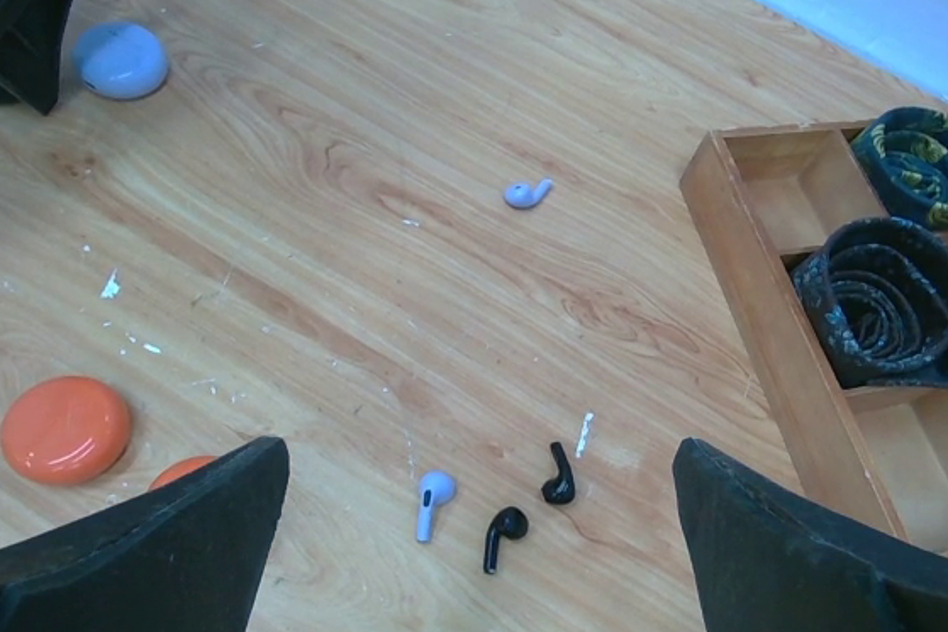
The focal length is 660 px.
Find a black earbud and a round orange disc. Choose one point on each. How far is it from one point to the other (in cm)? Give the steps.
Black earbud: at (509, 522), depth ≈ 30.8 cm
Round orange disc: at (65, 432), depth ≈ 28.1 cm
Difference in the image plane ≈ 19.6 cm
Depth difference = 30.8 - 28.1 = 2.7 cm
Total distance = sqrt(difference in the image plane^2 + depth difference^2) = sqrt(19.6^2 + 2.7^2) = 19.8 cm
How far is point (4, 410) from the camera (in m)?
0.300
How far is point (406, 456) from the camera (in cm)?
32.3
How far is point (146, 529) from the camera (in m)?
0.093
